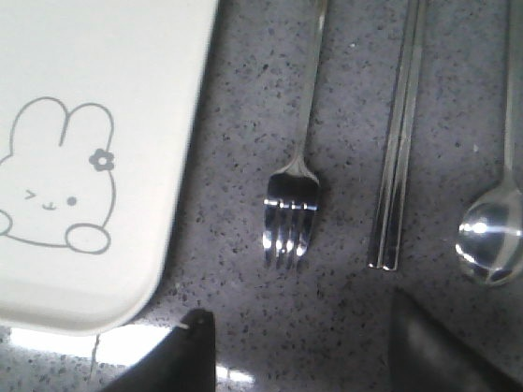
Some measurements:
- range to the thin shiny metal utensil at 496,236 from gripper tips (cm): 13.6
